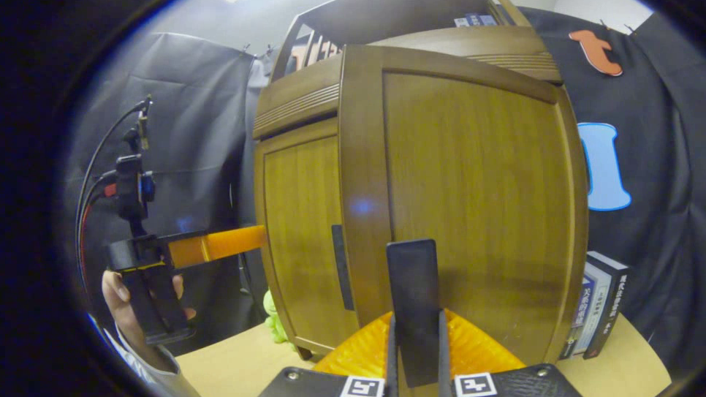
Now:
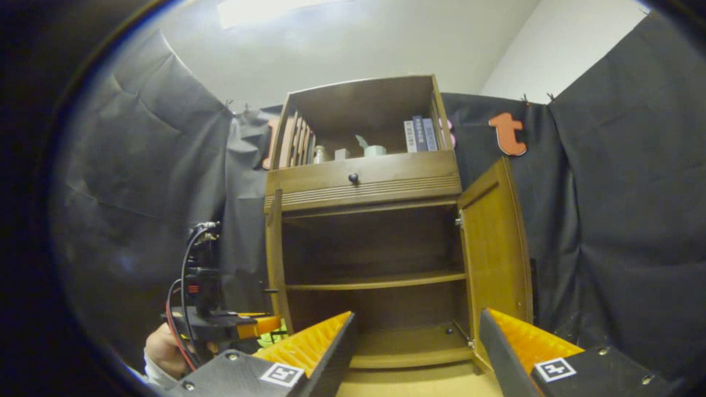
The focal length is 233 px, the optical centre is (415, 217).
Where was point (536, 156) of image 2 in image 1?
[636, 82]
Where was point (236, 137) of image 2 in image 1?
[259, 75]
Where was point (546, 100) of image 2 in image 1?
[626, 31]
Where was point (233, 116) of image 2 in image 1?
[254, 58]
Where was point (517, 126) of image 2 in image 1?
[604, 46]
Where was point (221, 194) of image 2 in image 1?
[239, 132]
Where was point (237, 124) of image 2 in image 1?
[260, 64]
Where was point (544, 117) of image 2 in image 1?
[631, 45]
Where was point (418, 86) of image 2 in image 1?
out of view
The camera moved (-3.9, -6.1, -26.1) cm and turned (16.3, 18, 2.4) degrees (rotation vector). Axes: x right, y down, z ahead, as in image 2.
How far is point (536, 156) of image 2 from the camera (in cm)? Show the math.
Same point in image 1: (636, 82)
Lens distortion: too large to triangulate
Depth by eye ≈ 104.6 cm
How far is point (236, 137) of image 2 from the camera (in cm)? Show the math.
Same point in image 1: (259, 75)
Lens distortion: too large to triangulate
Depth by eye ≈ 88.6 cm
